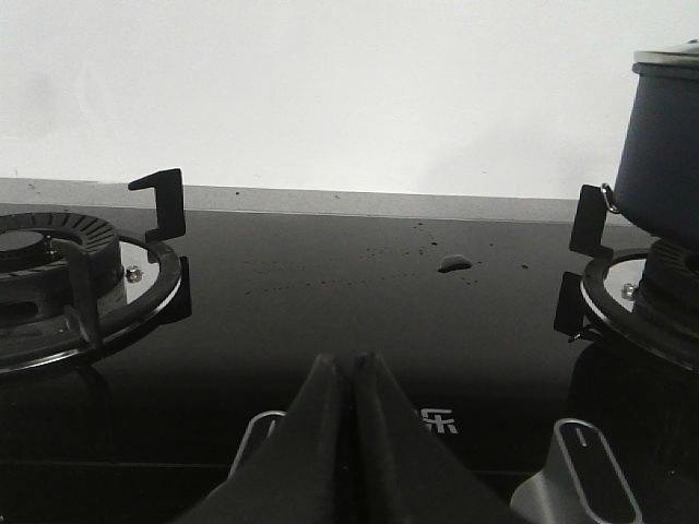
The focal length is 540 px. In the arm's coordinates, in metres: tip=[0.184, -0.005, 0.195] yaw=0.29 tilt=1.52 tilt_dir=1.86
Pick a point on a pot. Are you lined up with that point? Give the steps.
Pot: at (661, 147)
Going straight down, the gripper lands: below the image
Gap right in the image ≈ 0.160 m
Gap up in the image ≈ 0.177 m
Image right, in the arm's axes = (cos(yaw), sin(yaw)) = (cos(0.29), sin(0.29)) = (0.958, 0.286)
Image up, in the arm's axes = (-sin(yaw), cos(yaw)) = (-0.286, 0.958)
Move = gap right * image right + gap up * image up = 0.160 * (0.958, 0.286) + 0.177 * (-0.286, 0.958) = (0.103, 0.215) m
New position = tip + move = (0.184, -0.005) + (0.103, 0.215) = (0.287, 0.210) m
Length of the move = sqrt(0.103^2 + 0.215^2) = 0.238 m
Lined up (within 0.02 m)? 0.238 >= 0.02, so no
